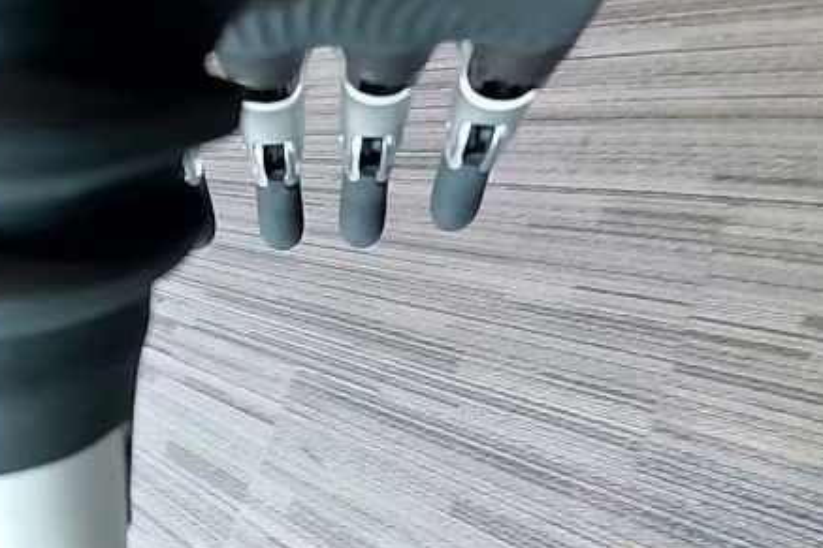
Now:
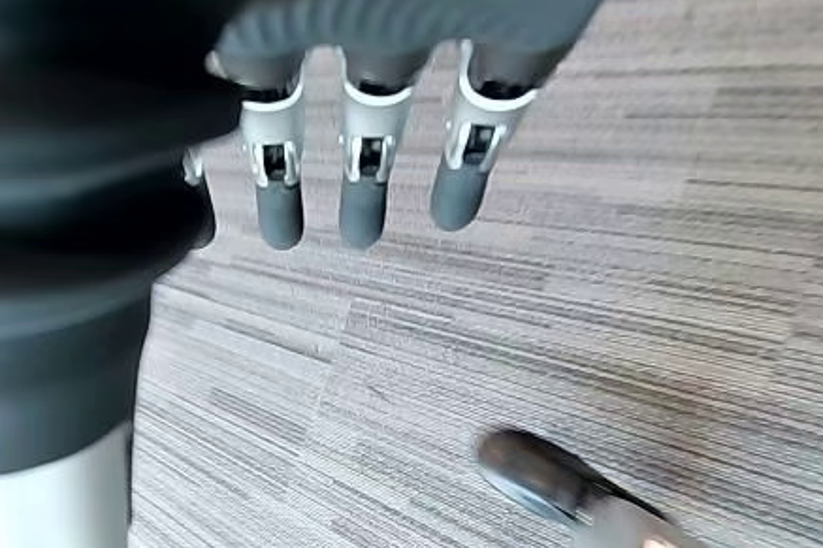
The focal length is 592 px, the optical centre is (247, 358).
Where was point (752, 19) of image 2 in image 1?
[632, 150]
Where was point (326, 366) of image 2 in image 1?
[270, 427]
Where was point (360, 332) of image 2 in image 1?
[301, 398]
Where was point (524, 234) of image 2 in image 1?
[441, 321]
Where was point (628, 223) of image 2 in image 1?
[523, 319]
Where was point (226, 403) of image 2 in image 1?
[180, 457]
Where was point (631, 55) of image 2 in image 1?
[533, 174]
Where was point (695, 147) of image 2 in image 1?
[581, 258]
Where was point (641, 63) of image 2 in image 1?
[540, 181]
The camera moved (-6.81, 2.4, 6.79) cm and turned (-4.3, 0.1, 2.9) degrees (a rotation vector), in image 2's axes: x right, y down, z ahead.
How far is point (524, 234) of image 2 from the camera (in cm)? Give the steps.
In image 1: (441, 321)
Lens distortion: small
Without the rotation = (441, 321) rotated by (4.3, -0.1, -2.9) degrees = (438, 266)
Parallax in x = 438 - 524 = -86 px
Pixels from centre = 438 - 247 = 191 px
Depth = (focal length * move right - pixels from centre * move ahead) / parallax = (592 * (-6.81) - 191 * 6.79) / (-86) = (-4031.52 - 1296.89) / (-86) = -5328.41 / (-86) = 62.0 cm
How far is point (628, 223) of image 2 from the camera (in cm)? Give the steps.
In image 1: (523, 319)
Lens distortion: small
Without the rotation = (523, 319) rotated by (4.3, -0.1, -2.9) degrees = (521, 260)
Parallax in x = 521 - 628 = -107 px
Pixels from centre = 521 - 247 = 274 px
Depth = (focal length * move right - pixels from centre * move ahead) / parallax = (592 * (-6.81) - 274 * 6.79) / (-107) = (-4031.52 - 1860.46) / (-107) = -5891.98 / (-107) = 55.1 cm
